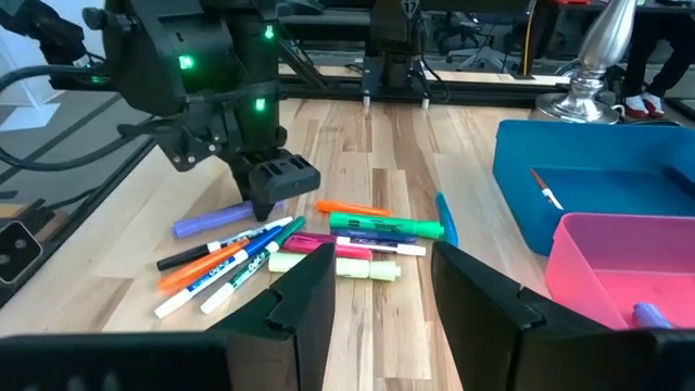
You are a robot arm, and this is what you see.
Q1. After the wrist spins the camera half a turn around its viewing axis, where would the purple marker near column 191, row 226 be relative to the green marker near column 343, row 221: left or right?
A1. right

Q2. If the robot clears objects from left to right in the image, which does it pick first, the purple marker near column 191, row 226 or the green marker near column 343, row 221?
A2. the purple marker

